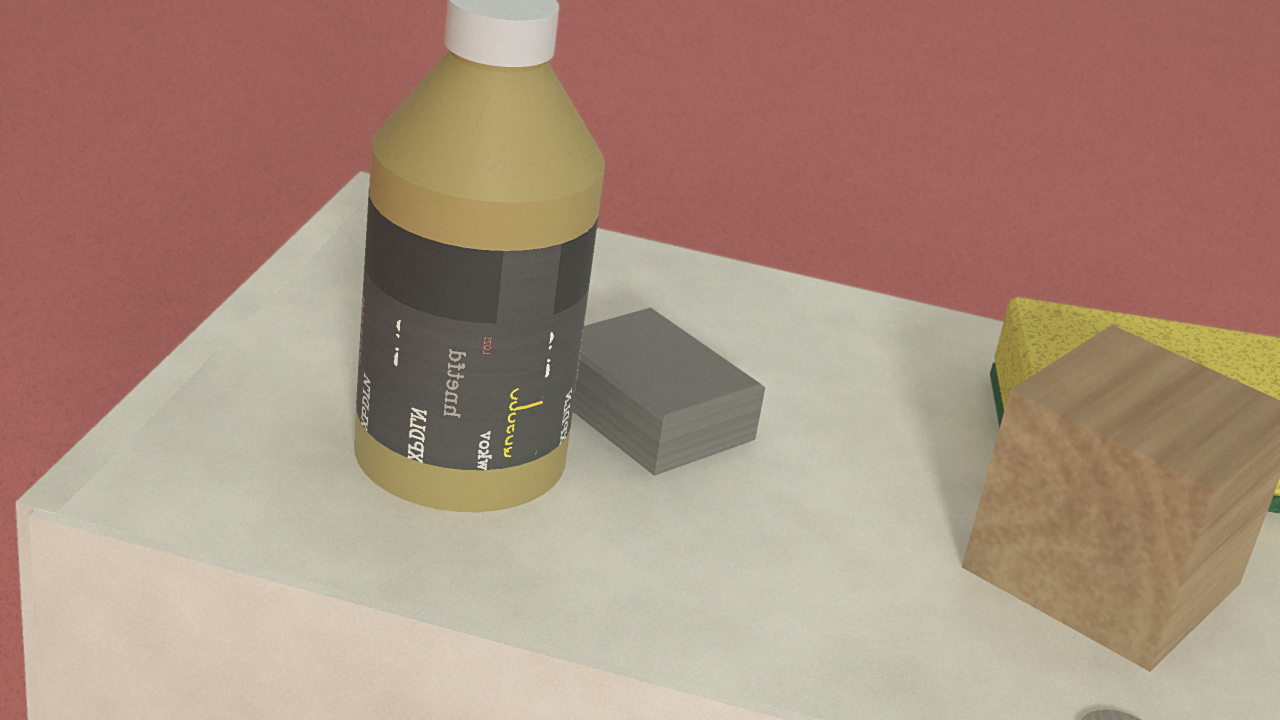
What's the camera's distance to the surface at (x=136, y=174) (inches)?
69.0 inches
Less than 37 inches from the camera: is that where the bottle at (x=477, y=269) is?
Yes
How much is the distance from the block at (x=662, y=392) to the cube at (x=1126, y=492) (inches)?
5.7 inches
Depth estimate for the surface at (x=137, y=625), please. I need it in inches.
19.6 inches
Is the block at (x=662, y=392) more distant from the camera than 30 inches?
No
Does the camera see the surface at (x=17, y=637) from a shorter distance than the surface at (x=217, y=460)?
No
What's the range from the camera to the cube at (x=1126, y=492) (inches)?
19.0 inches
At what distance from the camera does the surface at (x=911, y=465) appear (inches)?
22.6 inches
